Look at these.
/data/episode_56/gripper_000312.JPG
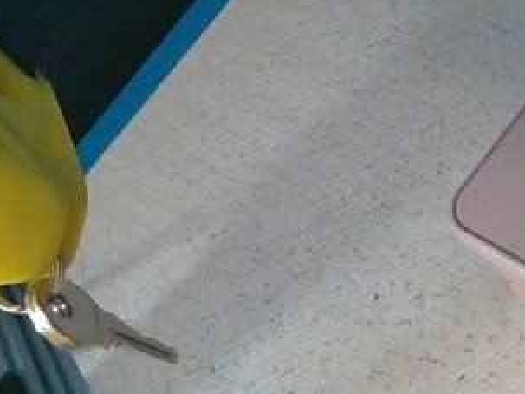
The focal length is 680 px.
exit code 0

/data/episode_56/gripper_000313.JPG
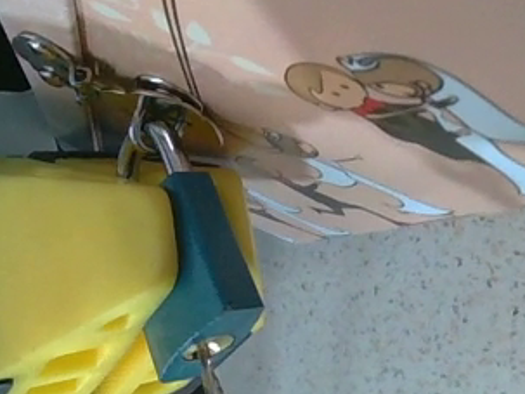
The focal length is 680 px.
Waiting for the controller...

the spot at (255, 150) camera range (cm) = 11.5
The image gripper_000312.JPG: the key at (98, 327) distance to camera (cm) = 10.8
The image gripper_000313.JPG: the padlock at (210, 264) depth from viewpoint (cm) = 9.5
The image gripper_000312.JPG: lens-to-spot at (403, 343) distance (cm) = 37.2
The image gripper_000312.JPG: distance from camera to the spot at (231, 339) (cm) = 45.1
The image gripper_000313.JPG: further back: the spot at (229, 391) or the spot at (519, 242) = spot at (229, 391)
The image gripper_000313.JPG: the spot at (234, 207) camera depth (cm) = 10.8
